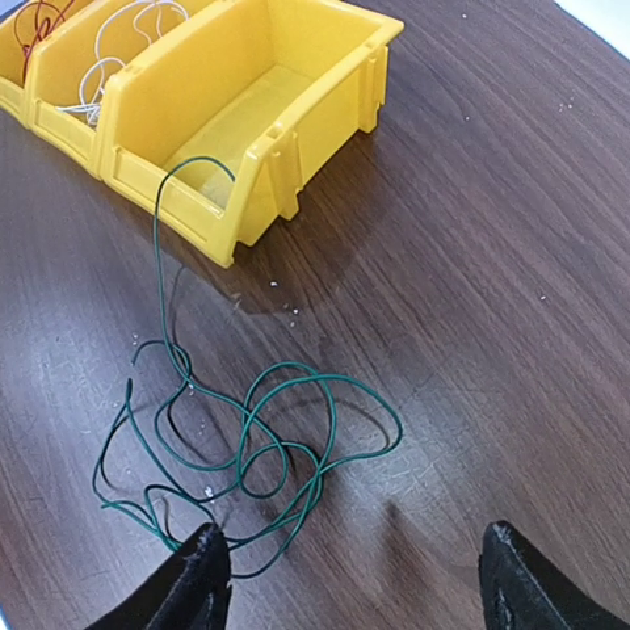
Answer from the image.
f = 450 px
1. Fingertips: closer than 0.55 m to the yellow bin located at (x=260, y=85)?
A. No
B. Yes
B
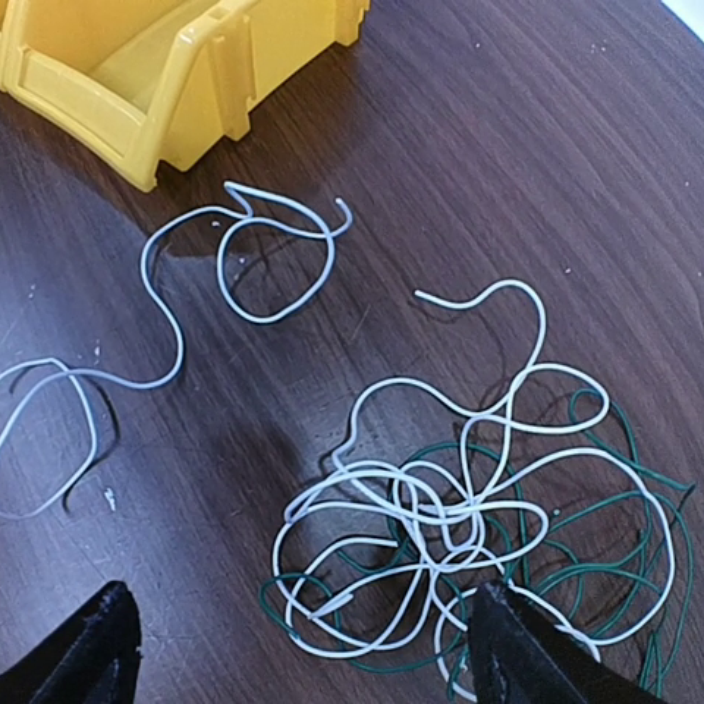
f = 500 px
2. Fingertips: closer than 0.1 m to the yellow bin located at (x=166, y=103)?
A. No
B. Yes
A
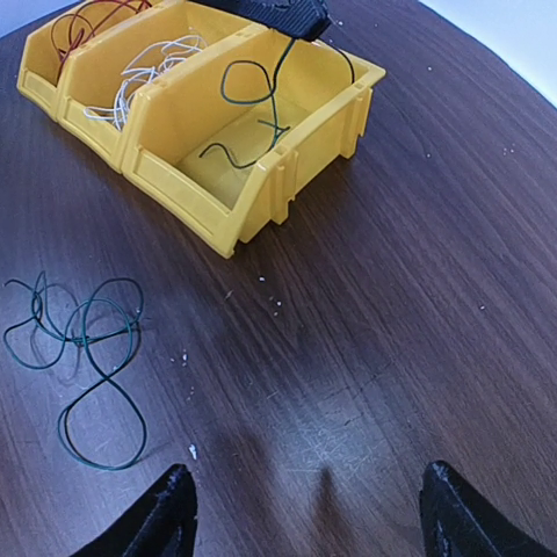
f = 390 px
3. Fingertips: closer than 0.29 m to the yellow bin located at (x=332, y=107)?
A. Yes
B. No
A
